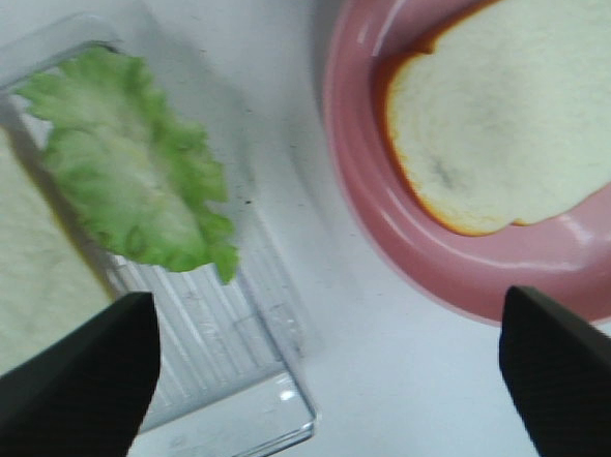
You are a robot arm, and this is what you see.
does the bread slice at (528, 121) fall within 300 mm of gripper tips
Yes
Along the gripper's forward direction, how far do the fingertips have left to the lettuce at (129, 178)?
Approx. 123 mm
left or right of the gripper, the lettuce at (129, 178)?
Left
